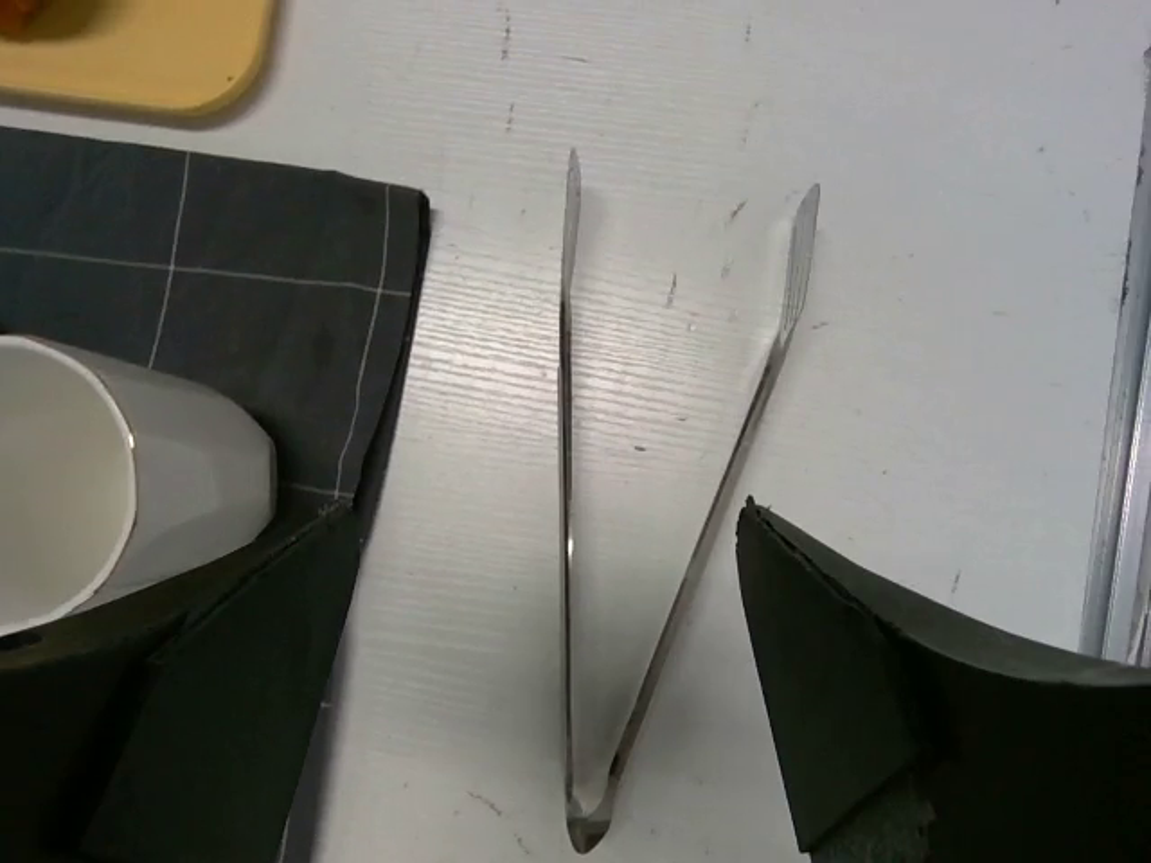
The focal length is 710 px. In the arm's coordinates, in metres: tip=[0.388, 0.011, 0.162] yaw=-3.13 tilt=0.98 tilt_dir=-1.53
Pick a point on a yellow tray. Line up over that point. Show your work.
Yellow tray: at (146, 54)
Spot straight below the gripper: (575, 512)
Error right in the picture ≈ -0.192 m
Error up in the picture ≈ 0.201 m
Picture right, in the arm's axes = (cos(yaw), sin(yaw)) = (cos(-3.13), sin(-3.13)) = (-1.000, -0.012)
Picture up, in the arm's axes = (-sin(yaw), cos(yaw)) = (0.012, -1.000)
Move = error right × picture right + error up × picture up = -0.192 × (-1.000, -0.012) + 0.201 × (0.012, -1.000) = (0.194, -0.199) m
Target = tip + move = (0.388, 0.011) + (0.194, -0.199) = (0.582, -0.188) m
Distance to move = √(0.194² + (-0.199)²) = 0.278 m
Lined up already (within 0.02 m)? 0.278 ≥ 0.02, so no
